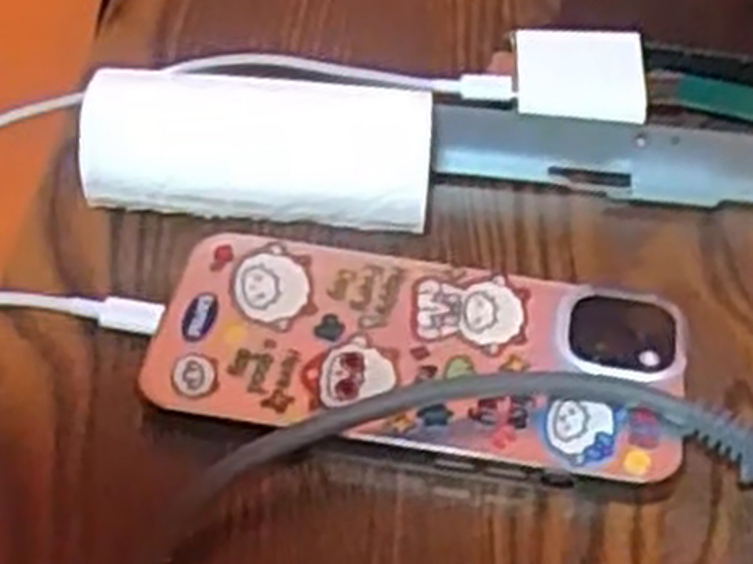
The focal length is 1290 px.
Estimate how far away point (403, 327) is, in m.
0.355
